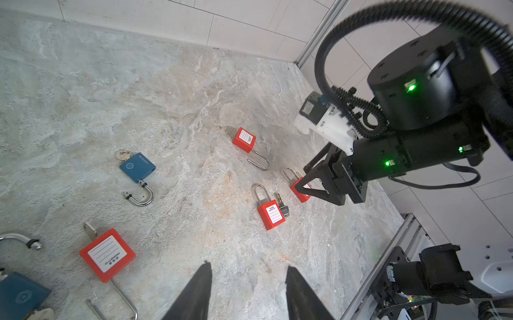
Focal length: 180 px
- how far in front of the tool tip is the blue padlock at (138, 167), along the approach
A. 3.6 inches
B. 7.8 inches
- B. 7.8 inches
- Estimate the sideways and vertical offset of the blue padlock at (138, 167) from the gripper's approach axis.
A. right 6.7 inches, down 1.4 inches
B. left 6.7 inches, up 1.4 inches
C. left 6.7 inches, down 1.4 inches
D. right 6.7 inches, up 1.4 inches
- C. left 6.7 inches, down 1.4 inches
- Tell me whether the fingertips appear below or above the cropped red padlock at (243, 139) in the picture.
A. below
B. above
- A. below
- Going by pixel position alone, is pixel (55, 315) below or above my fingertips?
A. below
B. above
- A. below
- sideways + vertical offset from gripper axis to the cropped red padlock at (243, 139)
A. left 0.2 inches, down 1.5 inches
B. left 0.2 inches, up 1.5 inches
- A. left 0.2 inches, down 1.5 inches
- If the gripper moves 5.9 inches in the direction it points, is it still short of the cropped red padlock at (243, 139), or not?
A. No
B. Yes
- B. Yes
